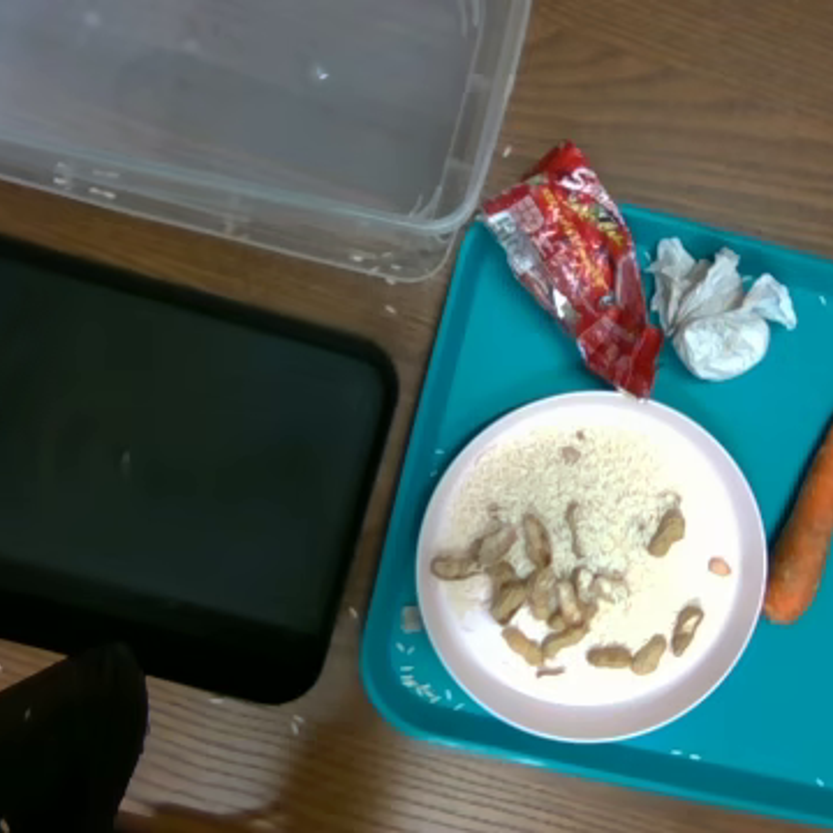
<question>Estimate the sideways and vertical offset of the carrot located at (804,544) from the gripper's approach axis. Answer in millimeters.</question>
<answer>Right 159mm / down 163mm.</answer>
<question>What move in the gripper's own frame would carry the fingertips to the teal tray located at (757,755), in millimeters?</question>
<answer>Right 144mm / down 286mm / forward 227mm.</answer>
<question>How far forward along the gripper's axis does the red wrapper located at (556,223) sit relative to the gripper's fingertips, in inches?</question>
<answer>Approximately 12.6in.</answer>
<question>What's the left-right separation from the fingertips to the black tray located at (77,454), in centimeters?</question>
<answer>Left 22.5cm.</answer>
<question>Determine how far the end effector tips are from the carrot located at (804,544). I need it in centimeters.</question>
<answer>Approximately 34.4cm.</answer>
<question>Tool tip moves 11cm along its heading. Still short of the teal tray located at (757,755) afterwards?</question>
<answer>Yes.</answer>
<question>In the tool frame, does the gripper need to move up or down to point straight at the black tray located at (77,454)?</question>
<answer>Down.</answer>
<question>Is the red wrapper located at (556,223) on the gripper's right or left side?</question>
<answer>Right.</answer>
